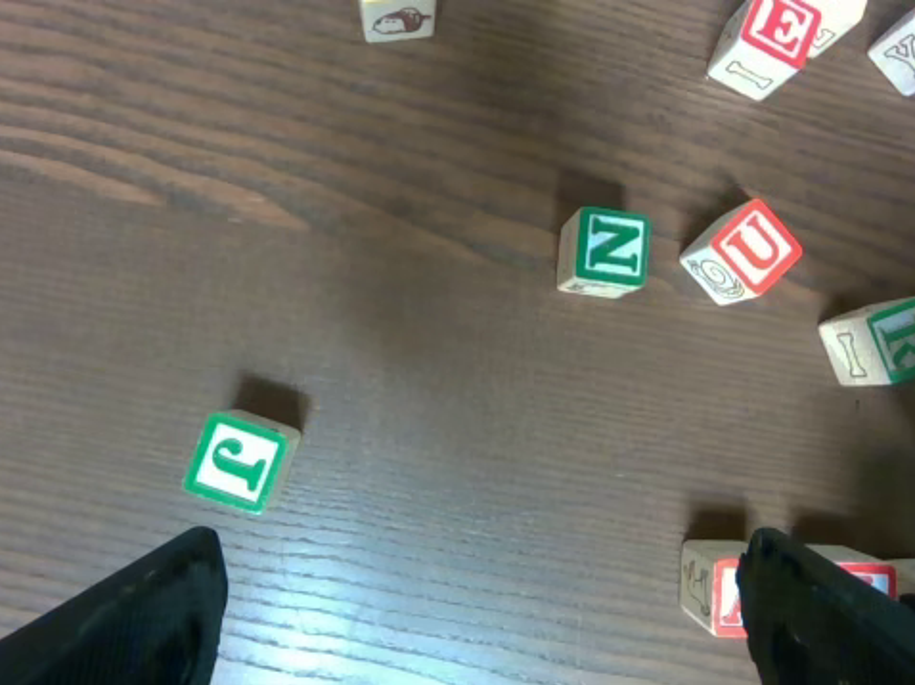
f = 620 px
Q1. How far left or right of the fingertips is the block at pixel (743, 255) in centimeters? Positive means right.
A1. 10.8

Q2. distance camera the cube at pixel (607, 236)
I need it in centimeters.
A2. 24.4

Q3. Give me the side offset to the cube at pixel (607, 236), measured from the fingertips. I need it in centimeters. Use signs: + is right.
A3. 5.1

